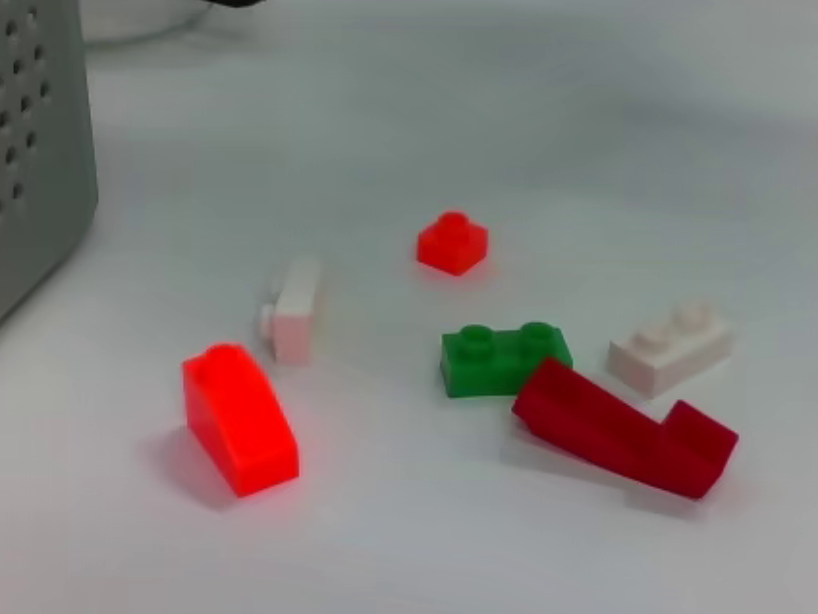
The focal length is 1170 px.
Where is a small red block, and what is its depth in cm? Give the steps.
Location: (450, 246)
Edges: (426, 230), (482, 258)
Apparent size = sqrt((482 - 426)**2 + (258 - 230)**2) = 63 px
Physical size ~ 1.9 cm
Distance = focal length * physical size / apparent size = 1170 * 1.9 / 63 = 35.3 cm
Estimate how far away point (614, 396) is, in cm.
28.0
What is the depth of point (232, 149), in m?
0.423
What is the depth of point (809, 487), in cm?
27.2
